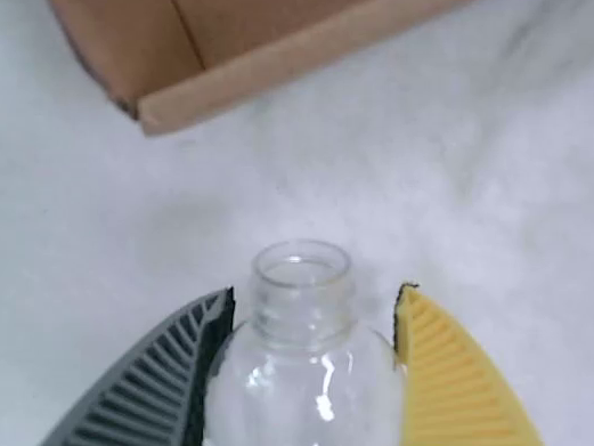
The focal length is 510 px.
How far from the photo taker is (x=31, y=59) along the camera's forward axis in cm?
12.8

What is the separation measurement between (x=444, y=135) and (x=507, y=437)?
7.0 cm

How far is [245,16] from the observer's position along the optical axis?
120mm

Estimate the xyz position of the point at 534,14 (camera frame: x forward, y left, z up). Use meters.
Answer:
(0.118, -0.054, 0.047)

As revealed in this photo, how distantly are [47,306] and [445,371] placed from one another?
0.106 metres

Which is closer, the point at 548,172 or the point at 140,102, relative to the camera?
the point at 140,102

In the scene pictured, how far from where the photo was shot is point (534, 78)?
4.77 inches

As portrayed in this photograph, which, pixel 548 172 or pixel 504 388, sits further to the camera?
pixel 548 172

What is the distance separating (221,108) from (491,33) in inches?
3.09

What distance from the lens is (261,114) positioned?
0.416 ft

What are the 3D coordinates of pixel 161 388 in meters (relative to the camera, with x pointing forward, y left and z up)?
(0.092, 0.024, -0.030)

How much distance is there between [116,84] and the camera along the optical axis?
0.071 meters

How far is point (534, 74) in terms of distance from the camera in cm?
12.1

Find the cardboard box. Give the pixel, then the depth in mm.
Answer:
(267, 51), 68 mm

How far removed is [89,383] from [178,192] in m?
0.062

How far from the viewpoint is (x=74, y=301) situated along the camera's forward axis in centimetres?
14.0

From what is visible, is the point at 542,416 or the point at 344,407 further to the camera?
the point at 542,416

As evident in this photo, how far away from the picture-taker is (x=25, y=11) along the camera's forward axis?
125 millimetres
